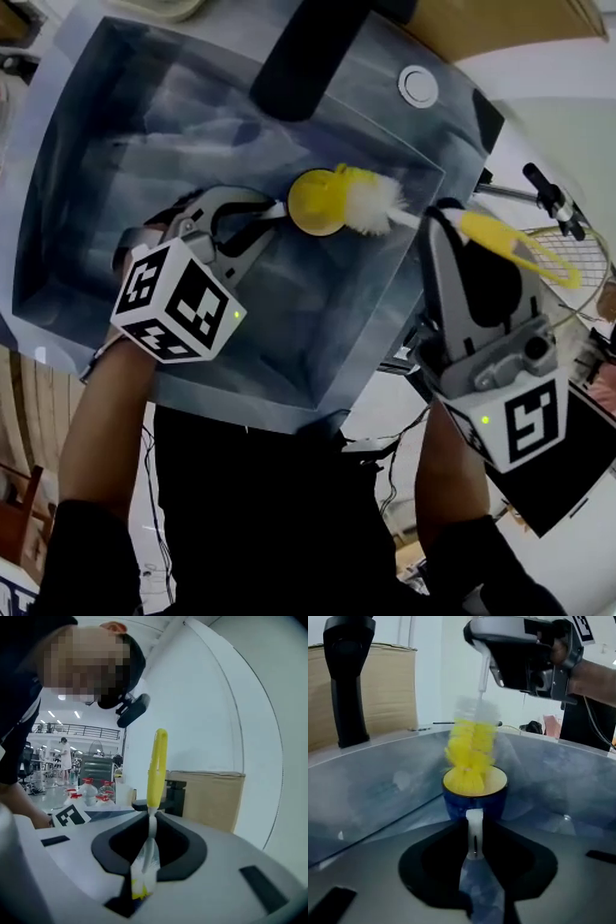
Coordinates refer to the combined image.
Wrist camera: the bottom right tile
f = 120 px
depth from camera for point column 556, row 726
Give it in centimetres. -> Approx. 198.3 centimetres
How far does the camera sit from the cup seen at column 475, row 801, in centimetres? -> Approx. 11.5 centimetres
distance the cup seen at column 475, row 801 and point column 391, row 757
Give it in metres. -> Approx. 0.126 metres
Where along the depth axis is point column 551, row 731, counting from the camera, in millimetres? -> Approx. 2059 millimetres
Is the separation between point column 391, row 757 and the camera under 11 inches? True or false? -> True
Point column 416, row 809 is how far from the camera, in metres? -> Approx. 0.215 metres
